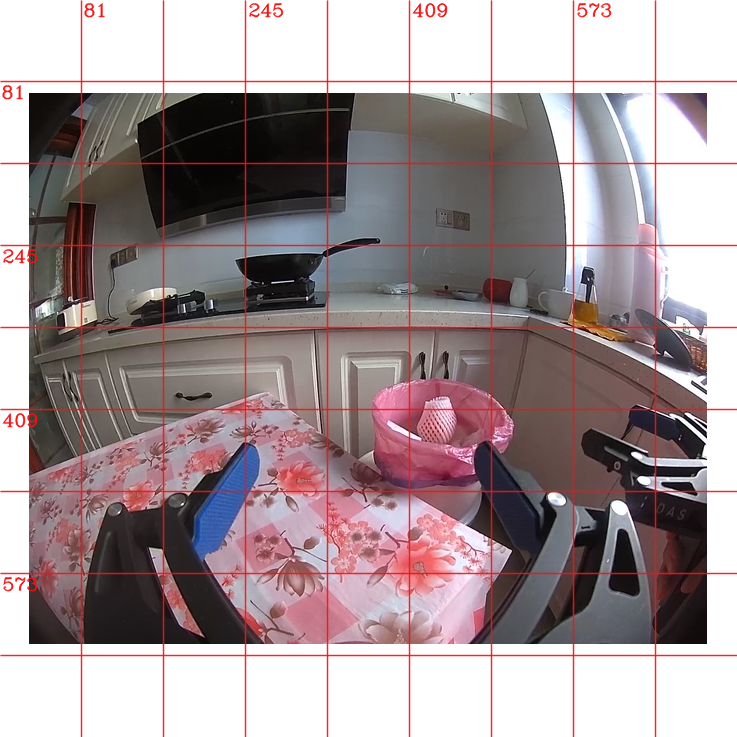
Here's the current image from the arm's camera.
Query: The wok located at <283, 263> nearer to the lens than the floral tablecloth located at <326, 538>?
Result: no
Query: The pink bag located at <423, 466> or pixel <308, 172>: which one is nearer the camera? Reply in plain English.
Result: Between the pink bag located at <423, 466> and pixel <308, 172>, the one closer to the camera is the pink bag located at <423, 466>.
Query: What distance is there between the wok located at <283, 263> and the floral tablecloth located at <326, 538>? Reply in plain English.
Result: The vector from the wok located at <283, 263> to the floral tablecloth located at <326, 538> has a length of 71.1cm.
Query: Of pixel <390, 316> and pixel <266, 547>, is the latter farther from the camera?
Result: no
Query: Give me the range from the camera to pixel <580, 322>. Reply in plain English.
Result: From the lens, pixel <580, 322> is about 57.5cm away.
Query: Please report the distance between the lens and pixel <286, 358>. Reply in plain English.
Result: Seen from the camera, pixel <286, 358> lies at a depth of 61.4cm.
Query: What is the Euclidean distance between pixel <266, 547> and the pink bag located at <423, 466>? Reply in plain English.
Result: Taking depth into account, pixel <266, 547> and the pink bag located at <423, 466> are 23.0cm apart.
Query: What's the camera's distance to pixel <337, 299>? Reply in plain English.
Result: Relative to the camera, pixel <337, 299> sits at a depth of 81.1cm.
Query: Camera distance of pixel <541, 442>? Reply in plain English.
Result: Pixel <541, 442> lies at roughly 59.9cm from the camera.
